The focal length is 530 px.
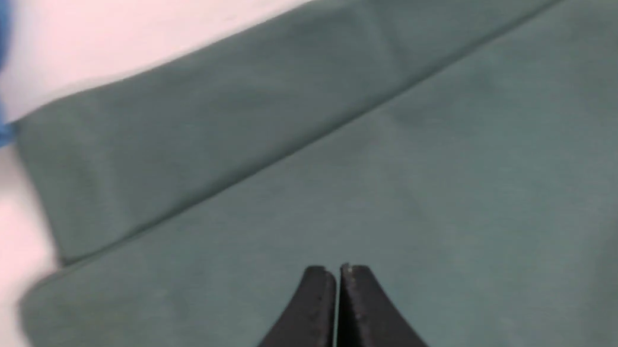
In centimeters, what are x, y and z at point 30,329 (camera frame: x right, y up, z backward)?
(-10.2, -5.7, -20.1)

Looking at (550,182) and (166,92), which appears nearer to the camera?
(550,182)

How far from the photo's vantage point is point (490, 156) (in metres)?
0.17

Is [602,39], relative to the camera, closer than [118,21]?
Yes

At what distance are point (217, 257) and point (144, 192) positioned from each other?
0.04m

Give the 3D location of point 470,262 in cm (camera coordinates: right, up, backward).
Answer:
(5.2, -2.9, -17.2)

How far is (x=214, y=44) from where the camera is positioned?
0.636 feet

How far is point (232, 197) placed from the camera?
18.9cm

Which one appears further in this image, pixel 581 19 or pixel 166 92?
pixel 166 92

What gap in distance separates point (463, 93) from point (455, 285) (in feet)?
0.21

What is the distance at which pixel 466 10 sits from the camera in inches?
6.99

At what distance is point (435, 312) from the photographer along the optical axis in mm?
173

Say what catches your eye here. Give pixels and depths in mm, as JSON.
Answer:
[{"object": "green cloth", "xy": [447, 157], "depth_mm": 175}]

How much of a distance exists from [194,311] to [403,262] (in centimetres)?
7.5

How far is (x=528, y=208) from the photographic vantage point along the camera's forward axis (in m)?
0.17

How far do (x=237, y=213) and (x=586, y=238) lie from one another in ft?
0.38

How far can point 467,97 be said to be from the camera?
17.5 cm

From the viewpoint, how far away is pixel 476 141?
174mm
